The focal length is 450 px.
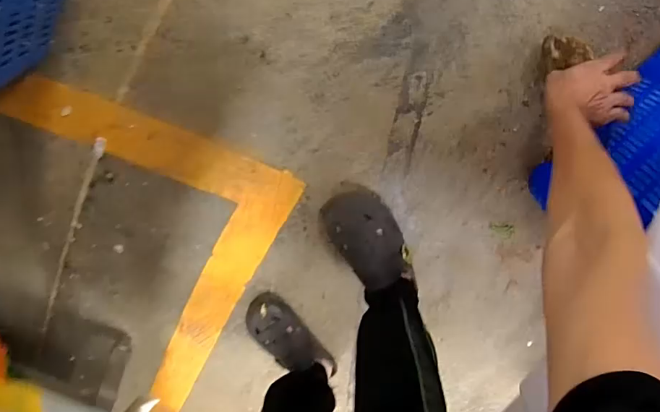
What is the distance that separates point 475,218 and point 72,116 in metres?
0.657

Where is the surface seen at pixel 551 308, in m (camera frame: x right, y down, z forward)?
(0.141, 0.059, 0.251)

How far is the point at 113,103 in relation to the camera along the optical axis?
1.872ft

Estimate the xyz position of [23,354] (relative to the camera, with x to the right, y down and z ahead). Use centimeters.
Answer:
(-72.4, 31.7, 82.3)

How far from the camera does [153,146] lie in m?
0.612

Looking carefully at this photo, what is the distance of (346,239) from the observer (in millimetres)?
689

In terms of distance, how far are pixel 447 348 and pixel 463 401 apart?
0.773 ft

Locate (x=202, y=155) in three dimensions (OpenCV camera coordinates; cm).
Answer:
(-18.4, -7.8, 63.2)

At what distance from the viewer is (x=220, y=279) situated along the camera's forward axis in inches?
29.51

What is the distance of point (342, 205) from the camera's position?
67.4cm

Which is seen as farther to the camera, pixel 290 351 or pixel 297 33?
pixel 290 351

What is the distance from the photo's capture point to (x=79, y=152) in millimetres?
593

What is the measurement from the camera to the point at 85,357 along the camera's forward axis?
0.829 metres

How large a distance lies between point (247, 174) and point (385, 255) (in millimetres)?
244

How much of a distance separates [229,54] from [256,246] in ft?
1.029

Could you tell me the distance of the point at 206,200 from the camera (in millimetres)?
672

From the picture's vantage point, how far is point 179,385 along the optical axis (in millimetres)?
903

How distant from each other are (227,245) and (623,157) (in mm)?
616

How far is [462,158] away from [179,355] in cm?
66.4
